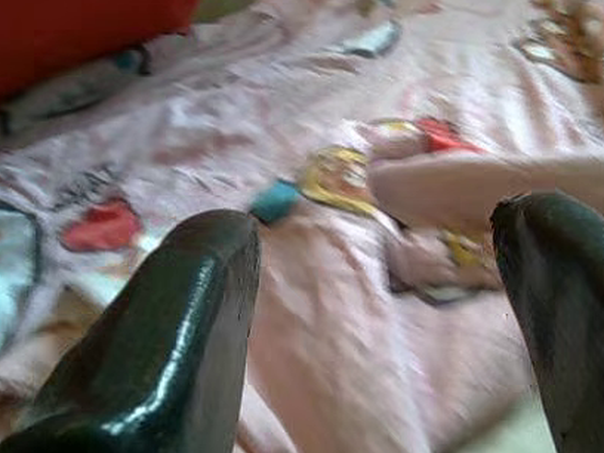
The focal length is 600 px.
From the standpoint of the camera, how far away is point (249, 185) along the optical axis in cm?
54.8

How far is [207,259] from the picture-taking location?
0.252ft

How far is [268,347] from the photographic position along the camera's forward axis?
332 millimetres

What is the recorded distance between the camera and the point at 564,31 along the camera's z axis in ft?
2.630

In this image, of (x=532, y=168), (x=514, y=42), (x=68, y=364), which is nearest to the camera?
(x=68, y=364)

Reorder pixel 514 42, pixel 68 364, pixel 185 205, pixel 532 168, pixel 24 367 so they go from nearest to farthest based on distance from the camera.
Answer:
pixel 68 364
pixel 24 367
pixel 532 168
pixel 185 205
pixel 514 42

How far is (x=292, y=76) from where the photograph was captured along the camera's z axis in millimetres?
658

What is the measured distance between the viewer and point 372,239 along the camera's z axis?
0.371m

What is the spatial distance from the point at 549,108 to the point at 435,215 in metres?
0.287

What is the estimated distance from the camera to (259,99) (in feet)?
2.058

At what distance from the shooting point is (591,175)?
0.412 meters

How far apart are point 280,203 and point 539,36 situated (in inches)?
23.17

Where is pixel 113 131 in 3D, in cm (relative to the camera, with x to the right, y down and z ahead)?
(-17.5, -8.9, 57.5)

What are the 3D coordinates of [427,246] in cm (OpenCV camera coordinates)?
(9.2, 1.5, 43.0)

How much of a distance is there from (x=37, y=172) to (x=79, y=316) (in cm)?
21.7

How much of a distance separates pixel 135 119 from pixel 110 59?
0.219 m

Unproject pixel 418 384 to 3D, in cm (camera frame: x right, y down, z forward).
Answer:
(6.9, 9.4, 34.5)

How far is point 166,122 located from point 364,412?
38.2cm

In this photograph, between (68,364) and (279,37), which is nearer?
(68,364)

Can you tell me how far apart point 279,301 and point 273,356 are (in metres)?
0.036

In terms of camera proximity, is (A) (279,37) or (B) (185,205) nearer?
(B) (185,205)

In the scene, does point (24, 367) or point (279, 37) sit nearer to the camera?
point (24, 367)

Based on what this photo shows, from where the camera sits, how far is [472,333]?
37.6 centimetres
